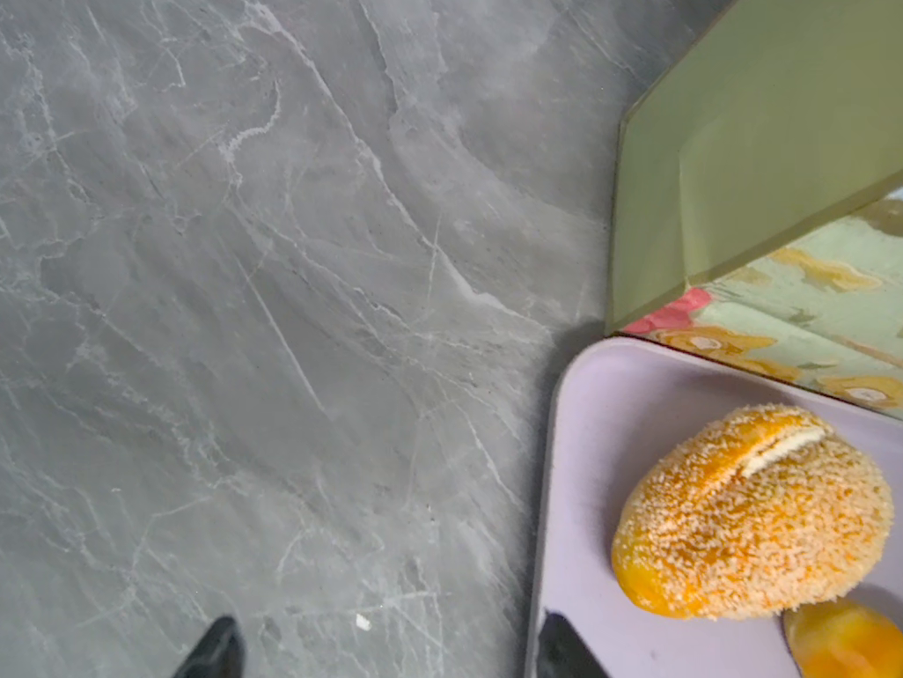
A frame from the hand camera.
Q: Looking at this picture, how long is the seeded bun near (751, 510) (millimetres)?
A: 98
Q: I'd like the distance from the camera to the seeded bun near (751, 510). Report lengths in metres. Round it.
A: 0.19
